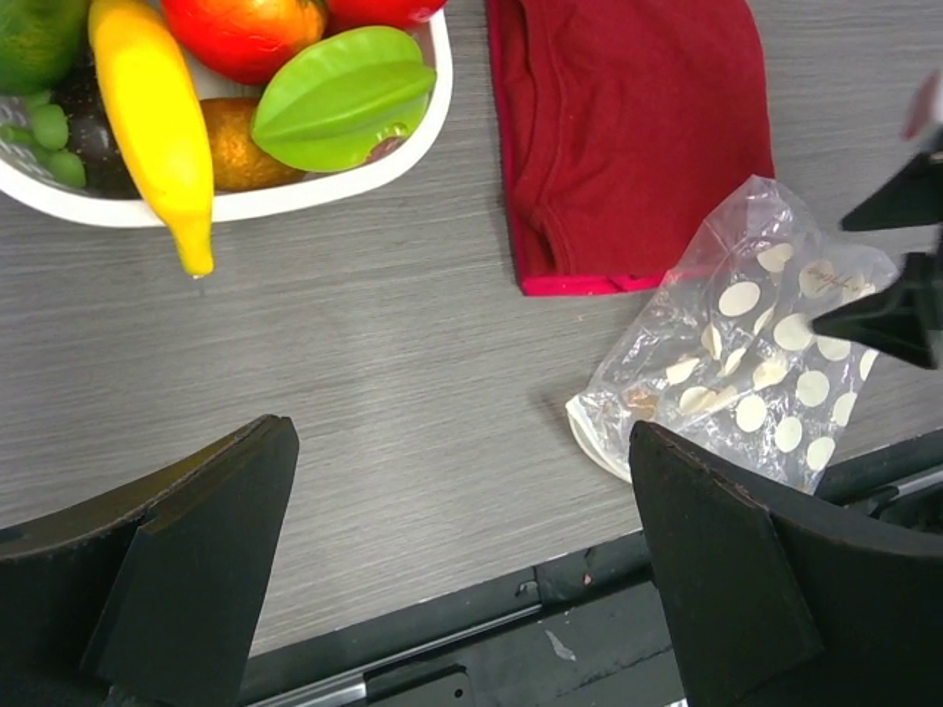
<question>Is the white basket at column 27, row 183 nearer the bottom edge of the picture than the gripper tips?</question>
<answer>no</answer>
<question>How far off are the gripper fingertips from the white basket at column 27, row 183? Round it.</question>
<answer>0.24 meters</answer>
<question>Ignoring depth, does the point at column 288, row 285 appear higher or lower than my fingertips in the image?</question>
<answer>higher</answer>
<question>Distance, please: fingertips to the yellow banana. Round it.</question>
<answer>0.20 meters</answer>
